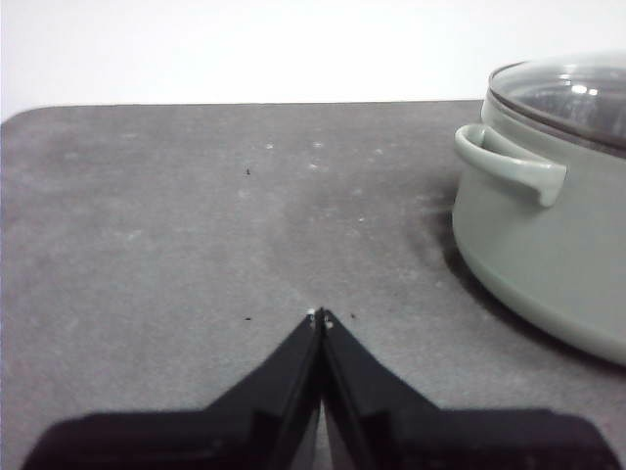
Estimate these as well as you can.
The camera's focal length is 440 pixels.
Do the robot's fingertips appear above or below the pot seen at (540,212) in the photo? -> below
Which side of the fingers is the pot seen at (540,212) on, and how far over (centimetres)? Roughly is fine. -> right by 12cm
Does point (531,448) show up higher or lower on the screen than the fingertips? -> lower
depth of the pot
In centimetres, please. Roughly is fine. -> roughly 25cm
